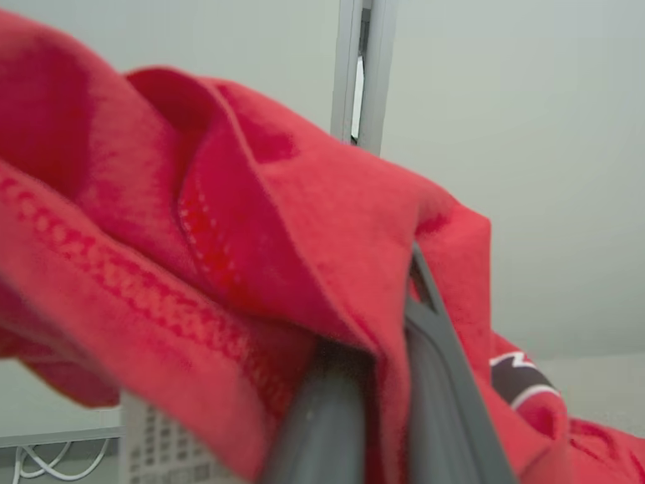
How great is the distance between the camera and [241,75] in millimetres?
547

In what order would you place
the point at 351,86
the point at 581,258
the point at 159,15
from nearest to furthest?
the point at 159,15 → the point at 351,86 → the point at 581,258

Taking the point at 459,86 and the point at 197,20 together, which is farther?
the point at 459,86

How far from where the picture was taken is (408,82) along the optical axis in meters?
0.57

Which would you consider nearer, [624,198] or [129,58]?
[129,58]

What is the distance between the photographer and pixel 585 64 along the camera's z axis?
0.59 meters

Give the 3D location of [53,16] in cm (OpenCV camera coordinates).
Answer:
(-30.7, -25.9, 49.8)

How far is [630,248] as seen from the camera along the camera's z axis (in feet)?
2.40

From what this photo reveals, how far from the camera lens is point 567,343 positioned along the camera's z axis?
31.58 inches

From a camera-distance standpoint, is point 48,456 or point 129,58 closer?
point 129,58

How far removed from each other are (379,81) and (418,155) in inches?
4.95

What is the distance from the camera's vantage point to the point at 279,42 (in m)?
0.54

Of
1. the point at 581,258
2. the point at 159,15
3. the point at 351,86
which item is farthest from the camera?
the point at 581,258

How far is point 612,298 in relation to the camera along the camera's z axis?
30.52 inches

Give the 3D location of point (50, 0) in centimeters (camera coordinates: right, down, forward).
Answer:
(-30.8, -27.4, 49.1)

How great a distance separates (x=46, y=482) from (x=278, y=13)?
0.80 meters

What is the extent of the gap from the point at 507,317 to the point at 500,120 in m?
0.38

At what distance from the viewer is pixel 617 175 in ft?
2.19

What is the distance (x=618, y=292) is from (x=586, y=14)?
1.816ft

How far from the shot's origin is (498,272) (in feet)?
2.32

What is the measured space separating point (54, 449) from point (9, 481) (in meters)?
0.07

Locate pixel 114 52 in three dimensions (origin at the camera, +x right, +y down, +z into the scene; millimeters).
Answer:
(-247, -228, 519)

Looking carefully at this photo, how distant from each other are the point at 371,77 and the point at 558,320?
0.61 metres
